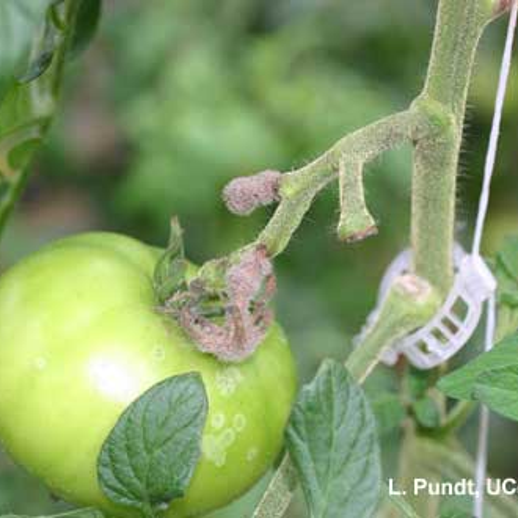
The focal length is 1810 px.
Question: Teleop here, how wide is the tomato calyx at (218, 299) so I can set the jaws in centimeters?
Answer: approximately 2.8 centimetres

Question: need width of the white plastic plant clip at (448, 314)
(Unit: centimeters)
Answer: approximately 2.4 centimetres

Question: The tomato leaf at (498, 360) is how far from the white plastic plant clip at (448, 314) in centimeters?
Answer: approximately 4.3 centimetres

Question: For the log: distance between the tomato calyx at (218, 299) and the hairy stem at (328, 170) in centimeters?
Answer: approximately 4.2 centimetres

